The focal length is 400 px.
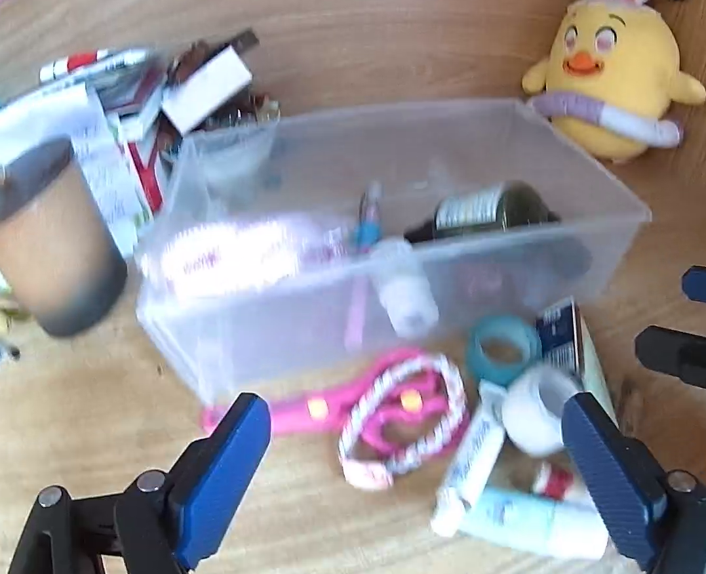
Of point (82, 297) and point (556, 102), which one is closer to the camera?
point (82, 297)

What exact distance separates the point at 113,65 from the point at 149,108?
51 millimetres

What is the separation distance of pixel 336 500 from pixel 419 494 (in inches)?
1.48

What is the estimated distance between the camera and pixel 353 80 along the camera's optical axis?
0.369 metres

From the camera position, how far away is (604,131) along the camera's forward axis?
11.57 inches

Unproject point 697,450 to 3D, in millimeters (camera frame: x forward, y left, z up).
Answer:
(147, -185, -92)

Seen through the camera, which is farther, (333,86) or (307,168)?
(333,86)

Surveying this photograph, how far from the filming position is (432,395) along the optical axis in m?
0.190

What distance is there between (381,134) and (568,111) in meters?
0.177

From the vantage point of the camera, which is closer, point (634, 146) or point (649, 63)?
point (649, 63)

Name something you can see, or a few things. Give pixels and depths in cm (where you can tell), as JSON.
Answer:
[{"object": "pink pouch", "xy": [234, 252], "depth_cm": 14.3}, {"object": "toothbrush", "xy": [367, 219], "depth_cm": 27.6}, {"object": "clear plastic bin", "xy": [548, 252]}, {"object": "brown lidded cup", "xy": [49, 245]}, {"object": "dark green spray bottle", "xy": [496, 206], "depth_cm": 18.1}, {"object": "teal tape roll", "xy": [501, 350], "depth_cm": 20.5}]

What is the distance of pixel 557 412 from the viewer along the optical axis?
153 mm

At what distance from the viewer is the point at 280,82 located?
1.158 feet

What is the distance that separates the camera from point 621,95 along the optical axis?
27.1 centimetres

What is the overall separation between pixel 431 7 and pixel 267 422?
0.394 metres

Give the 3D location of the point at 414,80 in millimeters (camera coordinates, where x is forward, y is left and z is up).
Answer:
(382, -58, 218)

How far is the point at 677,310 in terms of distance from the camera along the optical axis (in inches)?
8.43

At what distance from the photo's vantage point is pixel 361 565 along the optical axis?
0.142 m
